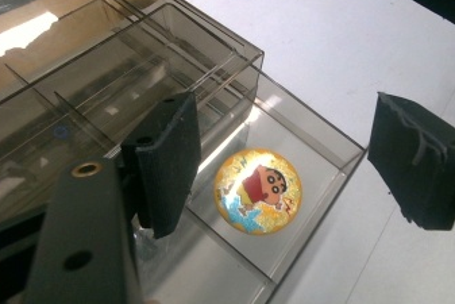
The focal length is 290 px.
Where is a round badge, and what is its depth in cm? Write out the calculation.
Location: (257, 181)
Opposite edges: (215, 191), (300, 191)
Size in pixels = 300 - 215 = 85 px
Actual size ≈ 4.1 cm
Depth = focal length * actual size / size in pixels = 290 * 4.1 / 85 = 14.0 cm
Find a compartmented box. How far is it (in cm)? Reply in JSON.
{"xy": [227, 266], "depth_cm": 19.5}
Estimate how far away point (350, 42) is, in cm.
32.2
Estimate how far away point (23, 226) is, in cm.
6.6
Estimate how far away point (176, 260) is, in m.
0.192
